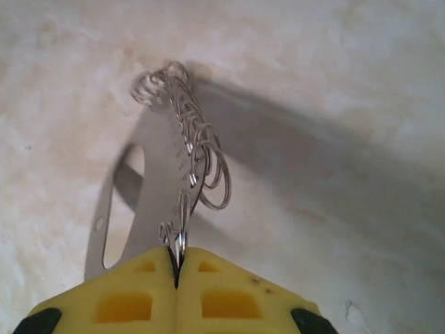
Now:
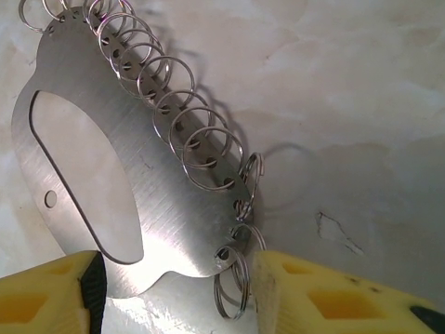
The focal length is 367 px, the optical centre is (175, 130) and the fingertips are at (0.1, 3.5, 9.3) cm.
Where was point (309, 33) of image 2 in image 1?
[366, 166]
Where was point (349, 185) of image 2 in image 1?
[375, 287]
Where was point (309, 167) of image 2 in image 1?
[347, 265]
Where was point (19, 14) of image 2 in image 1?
[123, 72]
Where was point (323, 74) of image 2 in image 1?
[370, 200]
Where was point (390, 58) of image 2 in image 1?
[420, 204]
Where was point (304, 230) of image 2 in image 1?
[335, 311]
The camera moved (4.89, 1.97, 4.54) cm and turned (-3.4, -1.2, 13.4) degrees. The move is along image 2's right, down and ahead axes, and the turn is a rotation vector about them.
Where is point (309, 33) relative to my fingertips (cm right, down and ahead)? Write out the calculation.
Match in image 1: (366, 166)
Lens distortion: small
Corrected for the turn = (366, 166) rotated by (3.4, 1.2, -13.4) degrees = (376, 98)
Disparity in x = 376 − 309 = 67 px
Pixels from centre = 376 − 175 = 201 px
Depth = (focal length × move right − pixels from centre × move ahead) ÷ disparity = (367 × 4.89 − 201 × 4.54) ÷ 67 = (1794.63 − 912.54) ÷ 67 = 882.09 ÷ 67 = 13.2 cm
Right of the camera = (x − centre x) × depth ÷ focal length = (309 − 175) × 13.2 ÷ 367 = 4.8 cm
Down from the camera = (y − centre y) × depth ÷ focal length = (33 − 130) × 13.2 ÷ 367 = -3.5 cm
Offset = (right, down, depth) − fingertips = (4.8, -3.5, 13.2) − (0.1, 3.5, 9.3) = (4.7, -7.0, 3.9) cm
Between the fingers? no
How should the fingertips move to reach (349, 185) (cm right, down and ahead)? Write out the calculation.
Match in image 1: (375, 287)
Lens distortion: small
Corrected for the turn = (375, 287) rotated by (3.4, 1.2, -13.4) degrees = (409, 213)
Disparity in x = 409 − 349 = 60 px
Pixels from centre = 409 − 175 = 234 px
Depth = (focal length × move right − pixels from centre × move ahead) ÷ disparity = (367 × 4.89 − 234 × 4.54) ÷ 60 = (1794.63 − 1062.36) ÷ 60 = 732.27 ÷ 60 = 12.2 cm
Right of the camera = (x − centre x) × depth ÷ focal length = (349 − 175) × 12.2 ÷ 367 = 5.8 cm
Down from the camera = (y − centre y) × depth ÷ focal length = (185 − 130) × 12.2 ÷ 367 = 1.8 cm
Offset = (right, down, depth) − fingertips = (5.8, 1.8, 12.2) − (0.1, 3.5, 9.3) = (5.7, -1.7, 2.9) cm
Between the fingers? no
